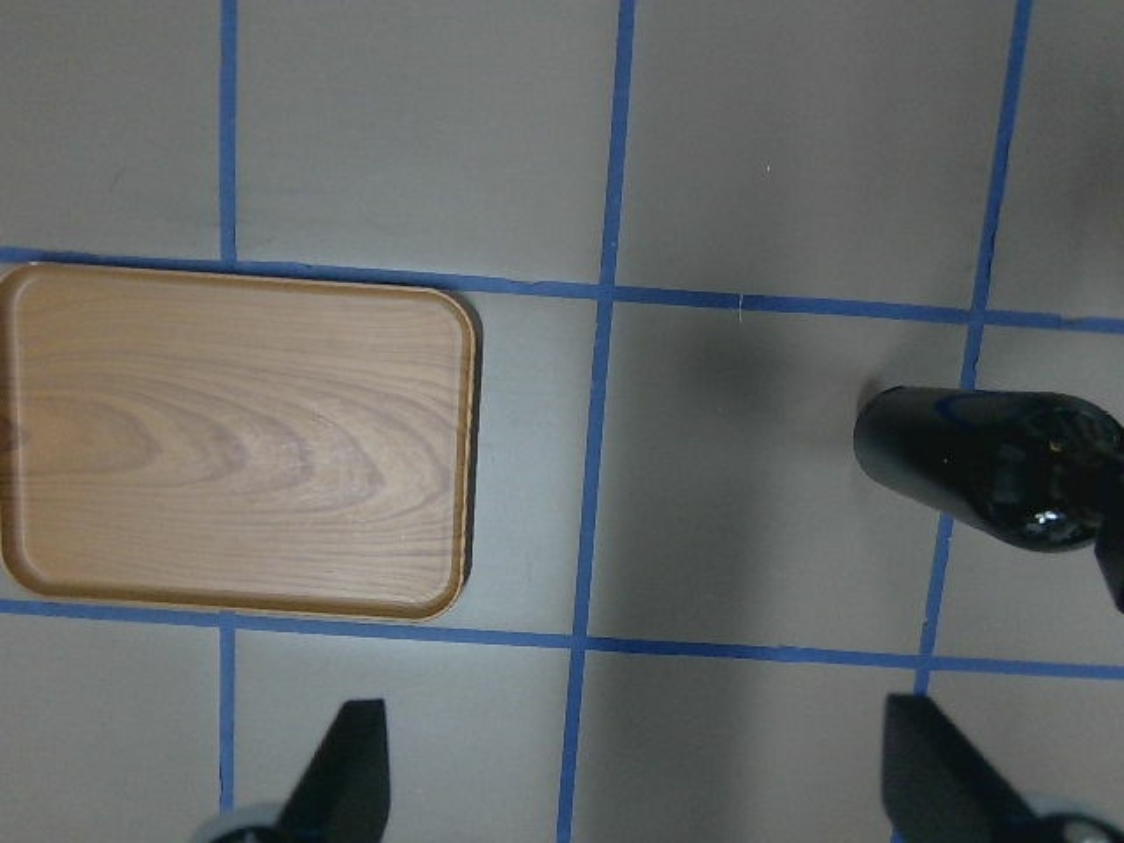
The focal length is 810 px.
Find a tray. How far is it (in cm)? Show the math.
Position in the image: (229, 439)
Edges: (222, 606), (242, 278)
Size in the image = √((242 − 222)² + (606 − 278)²) = 329 px
Actual size ≈ 22.1 cm
Distance = focal length × actual size / size in the image = 810 × 22.1 / 329 = 54.4 cm
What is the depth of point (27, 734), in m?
0.569
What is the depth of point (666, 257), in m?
0.520
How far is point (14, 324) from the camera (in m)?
0.521
